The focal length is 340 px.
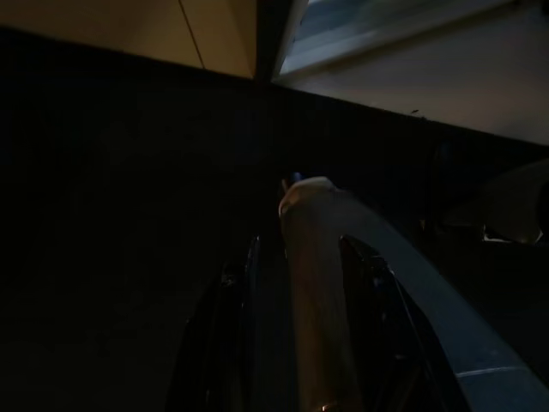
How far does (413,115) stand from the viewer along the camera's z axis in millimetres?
540

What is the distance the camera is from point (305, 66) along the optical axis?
492mm

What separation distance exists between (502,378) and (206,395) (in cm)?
8.6

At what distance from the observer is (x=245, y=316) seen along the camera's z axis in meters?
0.084

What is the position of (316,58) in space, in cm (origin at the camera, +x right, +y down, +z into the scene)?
(5.9, -20.7, 47.9)

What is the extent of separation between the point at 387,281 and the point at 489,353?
49 millimetres

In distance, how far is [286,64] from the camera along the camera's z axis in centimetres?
48.1

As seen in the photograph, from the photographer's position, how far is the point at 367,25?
16.98 inches

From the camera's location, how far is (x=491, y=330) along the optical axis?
4.54 inches

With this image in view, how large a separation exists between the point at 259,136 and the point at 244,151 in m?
0.031

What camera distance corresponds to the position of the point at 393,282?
8.8cm

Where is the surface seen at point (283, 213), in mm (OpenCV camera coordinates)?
(7, 5, 274)

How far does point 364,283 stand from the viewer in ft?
0.301

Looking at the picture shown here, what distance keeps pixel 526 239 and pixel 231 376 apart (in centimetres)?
43.8

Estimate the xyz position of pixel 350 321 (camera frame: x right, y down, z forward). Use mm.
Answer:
(22, 33, 100)

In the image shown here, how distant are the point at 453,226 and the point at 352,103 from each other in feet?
0.829

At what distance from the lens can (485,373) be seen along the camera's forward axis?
0.325 ft

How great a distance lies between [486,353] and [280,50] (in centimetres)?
37.2
